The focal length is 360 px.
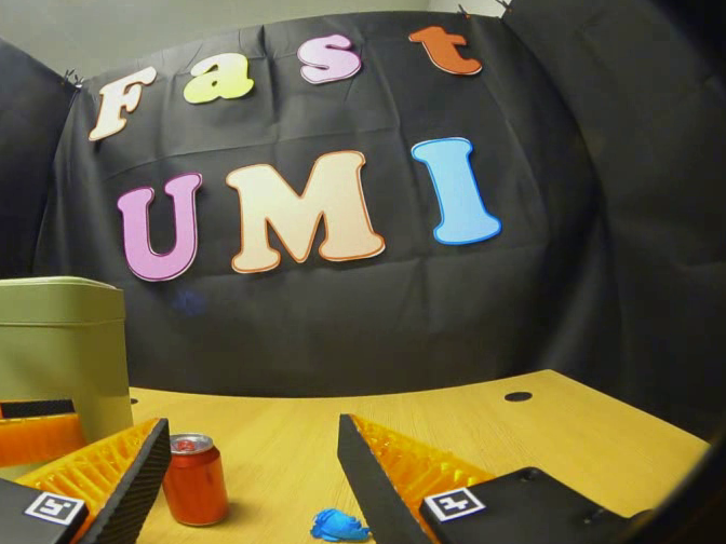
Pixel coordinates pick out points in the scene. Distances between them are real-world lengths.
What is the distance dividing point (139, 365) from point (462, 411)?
0.870 meters

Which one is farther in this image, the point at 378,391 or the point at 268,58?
the point at 268,58

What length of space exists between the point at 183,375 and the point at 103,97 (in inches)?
50.50

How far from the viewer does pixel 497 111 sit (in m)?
0.806

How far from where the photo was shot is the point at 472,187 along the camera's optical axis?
0.785 meters

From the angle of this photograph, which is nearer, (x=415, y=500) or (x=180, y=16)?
(x=415, y=500)

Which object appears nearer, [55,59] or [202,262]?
[202,262]

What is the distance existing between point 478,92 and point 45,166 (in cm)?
145.1

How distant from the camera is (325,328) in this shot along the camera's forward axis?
0.783 meters

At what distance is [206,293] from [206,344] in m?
0.157

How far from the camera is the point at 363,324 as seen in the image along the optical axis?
77.9 centimetres

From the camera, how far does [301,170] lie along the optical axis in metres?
0.819

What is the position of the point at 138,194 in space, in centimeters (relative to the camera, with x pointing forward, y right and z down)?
(84.0, -65.7, -27.2)

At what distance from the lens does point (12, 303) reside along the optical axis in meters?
0.193

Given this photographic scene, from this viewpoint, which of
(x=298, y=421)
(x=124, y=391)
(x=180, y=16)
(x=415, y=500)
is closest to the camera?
(x=415, y=500)

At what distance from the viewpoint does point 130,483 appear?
6.8 centimetres

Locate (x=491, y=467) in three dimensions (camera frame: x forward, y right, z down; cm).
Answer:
(37.0, 20.1, 29.0)

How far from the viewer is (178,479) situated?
0.738 feet

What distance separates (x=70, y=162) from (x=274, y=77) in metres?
0.827

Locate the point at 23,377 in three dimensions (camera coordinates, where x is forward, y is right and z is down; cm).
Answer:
(19.0, -31.4, 12.5)

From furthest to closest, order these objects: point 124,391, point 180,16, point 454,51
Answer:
point 180,16, point 454,51, point 124,391

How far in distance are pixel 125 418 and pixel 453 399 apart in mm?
625

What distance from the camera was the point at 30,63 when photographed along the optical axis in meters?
0.560
